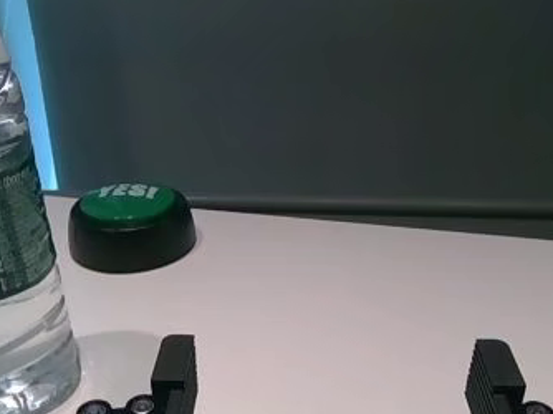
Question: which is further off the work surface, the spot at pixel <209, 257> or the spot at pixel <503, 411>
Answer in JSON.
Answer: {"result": "spot at pixel <503, 411>"}

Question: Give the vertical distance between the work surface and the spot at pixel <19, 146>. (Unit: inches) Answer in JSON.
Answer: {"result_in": 5}

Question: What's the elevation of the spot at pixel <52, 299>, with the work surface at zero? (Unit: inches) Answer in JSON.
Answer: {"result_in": 2}

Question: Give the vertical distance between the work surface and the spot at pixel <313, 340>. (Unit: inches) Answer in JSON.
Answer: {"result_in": 0}

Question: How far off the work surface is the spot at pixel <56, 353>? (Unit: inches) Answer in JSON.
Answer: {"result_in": 1}

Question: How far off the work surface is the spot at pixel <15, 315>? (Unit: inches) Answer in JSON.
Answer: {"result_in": 2}

